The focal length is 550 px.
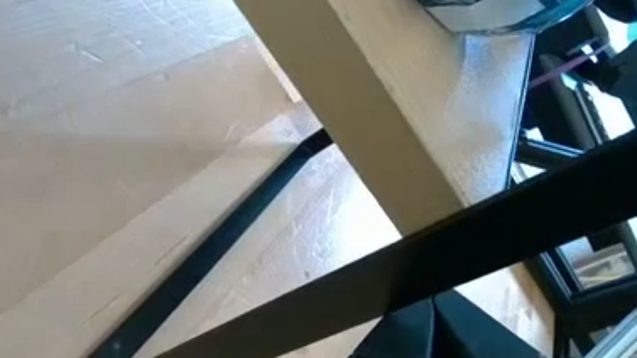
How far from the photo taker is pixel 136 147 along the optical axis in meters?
0.233

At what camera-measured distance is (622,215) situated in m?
0.058

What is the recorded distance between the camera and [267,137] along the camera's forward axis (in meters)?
0.304

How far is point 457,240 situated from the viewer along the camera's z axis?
0.225 feet

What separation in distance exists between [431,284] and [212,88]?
0.232 m

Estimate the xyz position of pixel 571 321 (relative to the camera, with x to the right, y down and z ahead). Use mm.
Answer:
(259, 145, 525)

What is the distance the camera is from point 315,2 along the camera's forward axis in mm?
67

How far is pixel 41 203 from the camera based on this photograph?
0.192 metres

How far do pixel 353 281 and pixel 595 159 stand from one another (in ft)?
0.121

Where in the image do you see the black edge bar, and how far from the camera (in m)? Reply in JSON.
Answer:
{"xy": [571, 195], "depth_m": 0.060}

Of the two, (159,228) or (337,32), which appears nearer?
(337,32)

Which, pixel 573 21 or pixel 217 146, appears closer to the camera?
pixel 217 146

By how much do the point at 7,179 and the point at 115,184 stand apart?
38 millimetres

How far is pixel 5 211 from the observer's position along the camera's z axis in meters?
0.182

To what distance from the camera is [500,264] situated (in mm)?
68

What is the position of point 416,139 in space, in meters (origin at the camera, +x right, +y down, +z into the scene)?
(0.013, -0.005, 0.069)

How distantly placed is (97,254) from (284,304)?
0.133 m

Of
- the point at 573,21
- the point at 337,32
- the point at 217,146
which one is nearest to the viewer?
the point at 337,32
